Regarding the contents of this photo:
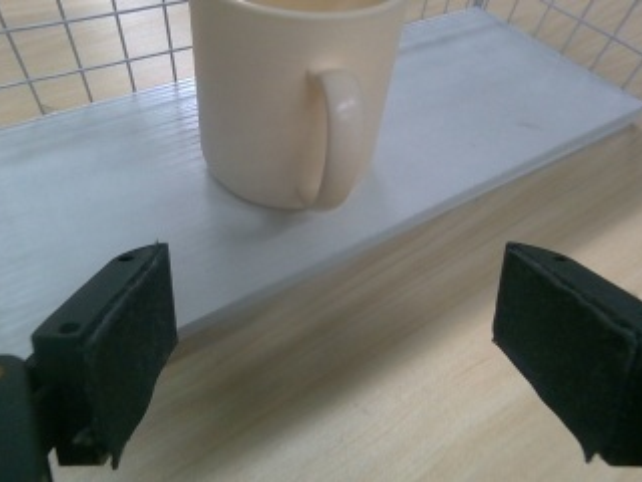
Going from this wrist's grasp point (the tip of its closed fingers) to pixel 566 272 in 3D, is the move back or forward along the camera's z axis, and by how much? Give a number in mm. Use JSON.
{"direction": "back", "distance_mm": 30}

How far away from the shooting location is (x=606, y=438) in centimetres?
7.1

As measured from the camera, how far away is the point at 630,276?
0.743ft

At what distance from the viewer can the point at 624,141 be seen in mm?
300

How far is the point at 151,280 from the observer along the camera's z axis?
0.277 ft

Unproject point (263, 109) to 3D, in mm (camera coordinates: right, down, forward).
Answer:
(-21, -47, 155)

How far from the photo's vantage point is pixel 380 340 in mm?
185

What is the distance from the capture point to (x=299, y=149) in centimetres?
16.6

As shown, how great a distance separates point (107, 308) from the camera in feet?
0.23

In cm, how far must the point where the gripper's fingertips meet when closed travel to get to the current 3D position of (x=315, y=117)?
6.6

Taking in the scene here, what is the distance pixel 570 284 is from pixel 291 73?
105mm

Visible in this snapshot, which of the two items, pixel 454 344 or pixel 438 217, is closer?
pixel 454 344

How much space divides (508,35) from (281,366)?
1.036ft

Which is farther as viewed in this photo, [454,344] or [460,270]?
[460,270]

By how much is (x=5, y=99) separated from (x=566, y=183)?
339 millimetres

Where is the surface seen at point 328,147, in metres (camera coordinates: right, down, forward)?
(0.002, -0.030, 0.140)

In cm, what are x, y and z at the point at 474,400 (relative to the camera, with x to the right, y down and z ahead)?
(6.0, 6.3, 17.5)

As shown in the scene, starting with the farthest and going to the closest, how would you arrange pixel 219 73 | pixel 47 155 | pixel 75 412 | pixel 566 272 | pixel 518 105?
pixel 518 105 → pixel 47 155 → pixel 219 73 → pixel 566 272 → pixel 75 412

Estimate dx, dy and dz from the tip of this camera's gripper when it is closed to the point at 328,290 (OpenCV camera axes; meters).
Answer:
(0.001, 0.015, 0.083)

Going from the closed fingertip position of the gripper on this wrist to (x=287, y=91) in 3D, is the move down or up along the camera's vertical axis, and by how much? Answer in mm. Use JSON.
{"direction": "up", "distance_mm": 59}

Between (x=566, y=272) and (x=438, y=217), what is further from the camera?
(x=438, y=217)

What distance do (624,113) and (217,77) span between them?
0.884 ft

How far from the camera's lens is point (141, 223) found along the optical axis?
18.8cm

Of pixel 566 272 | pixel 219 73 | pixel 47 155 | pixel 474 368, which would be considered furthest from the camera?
pixel 47 155

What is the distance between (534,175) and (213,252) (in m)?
0.20

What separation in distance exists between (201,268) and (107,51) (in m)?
0.21

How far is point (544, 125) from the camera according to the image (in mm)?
272
